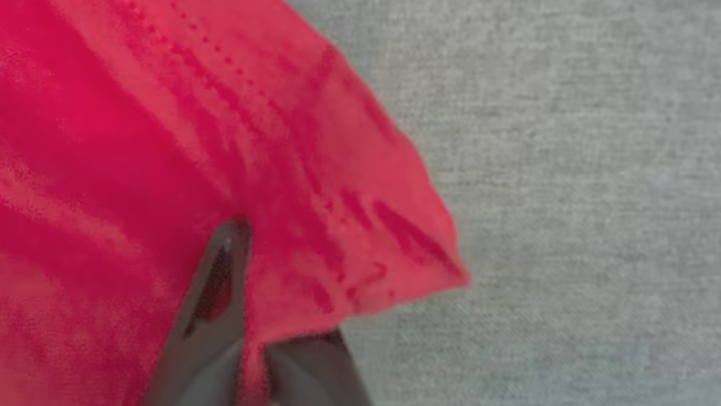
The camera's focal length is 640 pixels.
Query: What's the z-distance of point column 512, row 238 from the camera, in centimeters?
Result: ~12.9 centimeters
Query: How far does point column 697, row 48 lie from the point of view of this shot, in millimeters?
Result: ~122 millimeters
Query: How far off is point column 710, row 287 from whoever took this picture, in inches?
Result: ~5.5 inches
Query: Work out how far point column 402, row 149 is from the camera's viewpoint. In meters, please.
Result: ~0.117 meters
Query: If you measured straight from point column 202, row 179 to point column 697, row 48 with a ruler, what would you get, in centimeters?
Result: ~9.0 centimeters
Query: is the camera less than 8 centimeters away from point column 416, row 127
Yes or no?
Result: no
